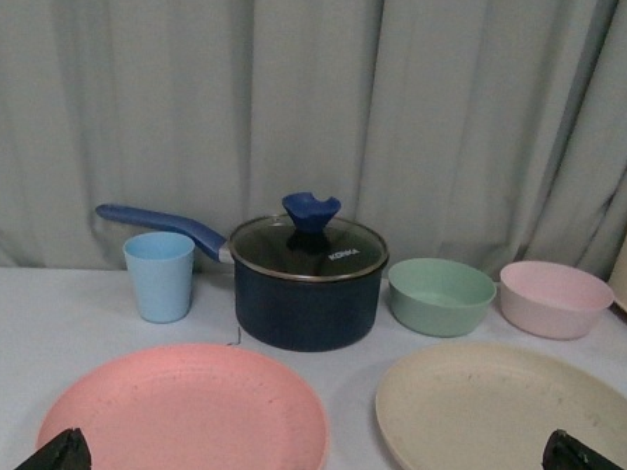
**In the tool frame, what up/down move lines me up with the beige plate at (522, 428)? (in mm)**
down: 251

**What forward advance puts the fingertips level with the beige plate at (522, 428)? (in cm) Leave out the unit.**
28.6

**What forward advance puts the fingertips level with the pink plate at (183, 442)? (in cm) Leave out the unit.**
26.9

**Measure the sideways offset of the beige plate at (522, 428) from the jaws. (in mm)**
right: 221

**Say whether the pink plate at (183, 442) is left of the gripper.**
Yes

